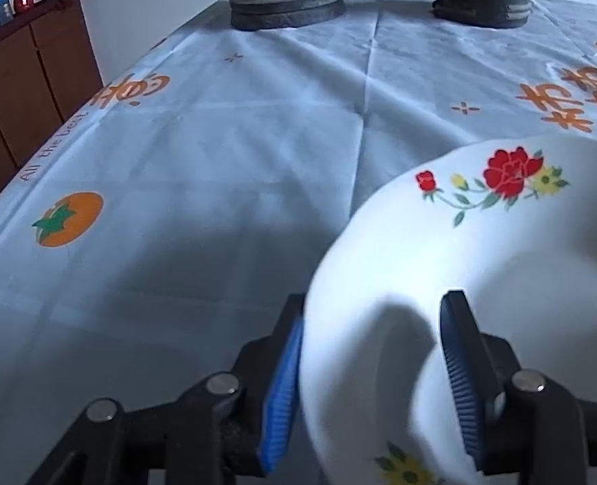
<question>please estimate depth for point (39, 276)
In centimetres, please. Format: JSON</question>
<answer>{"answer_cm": 21.4}</answer>
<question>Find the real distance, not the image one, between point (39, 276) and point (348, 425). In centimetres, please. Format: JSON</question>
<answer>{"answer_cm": 20.5}</answer>
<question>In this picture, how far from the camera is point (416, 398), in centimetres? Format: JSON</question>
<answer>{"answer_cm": 12.0}</answer>
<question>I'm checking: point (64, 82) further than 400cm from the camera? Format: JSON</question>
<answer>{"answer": false}</answer>
